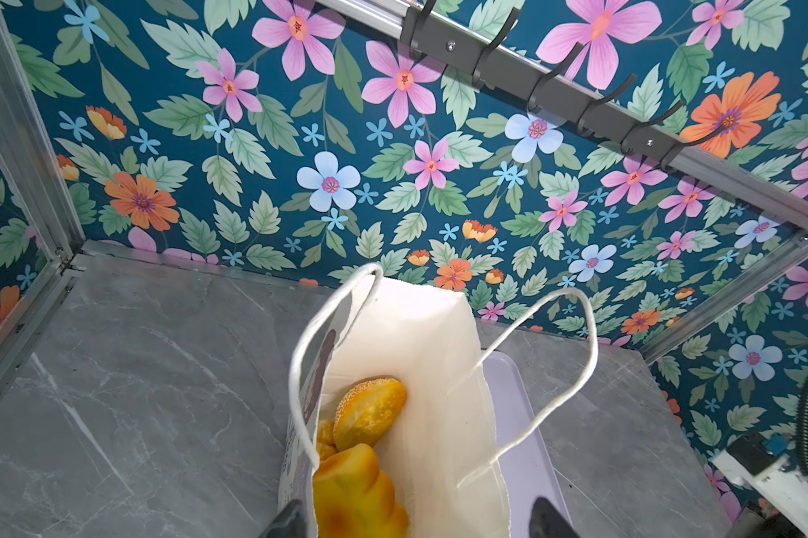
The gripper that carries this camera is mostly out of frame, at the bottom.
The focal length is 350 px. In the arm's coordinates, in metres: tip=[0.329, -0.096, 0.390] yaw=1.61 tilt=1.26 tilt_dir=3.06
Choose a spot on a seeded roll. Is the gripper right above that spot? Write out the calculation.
Seeded roll: pixel (369, 404)
Where the gripper would land: below the picture
Offset right in the picture: about 0.035 m
Offset up in the picture: about 0.168 m
Picture right, in the arm's axes = (cos(yaw), sin(yaw)) = (cos(1.61), sin(1.61)) = (-0.039, 0.999)
Picture up, in the arm's axes = (-sin(yaw), cos(yaw)) = (-0.999, -0.039)
Move = offset right * picture right + offset up * picture up = 0.035 * (-0.039, 0.999) + 0.168 * (-0.999, -0.039) = (-0.169, 0.028) m
Target = tip + move = (0.329, -0.096) + (-0.169, 0.028) = (0.160, -0.068) m
Length of the move = sqrt((-0.169)^2 + 0.028^2) = 0.171 m
Lined up (within 0.02 m)? 0.171 >= 0.02, so no
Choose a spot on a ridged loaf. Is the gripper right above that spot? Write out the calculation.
Ridged loaf: pixel (359, 506)
Where the gripper would land: below the picture
Offset right in the picture: about 0.034 m
Offset up in the picture: about 0.074 m
Picture right, in the arm's axes = (cos(yaw), sin(yaw)) = (cos(1.61), sin(1.61)) = (-0.039, 0.999)
Picture up, in the arm's axes = (-sin(yaw), cos(yaw)) = (-0.999, -0.039)
Move = offset right * picture right + offset up * picture up = 0.034 * (-0.039, 0.999) + 0.074 * (-0.999, -0.039) = (-0.075, 0.031) m
Target = tip + move = (0.329, -0.096) + (-0.075, 0.031) = (0.254, -0.065) m
Length of the move = sqrt((-0.075)^2 + 0.031^2) = 0.081 m
Lined up (within 0.02 m)? 0.081 >= 0.02, so no
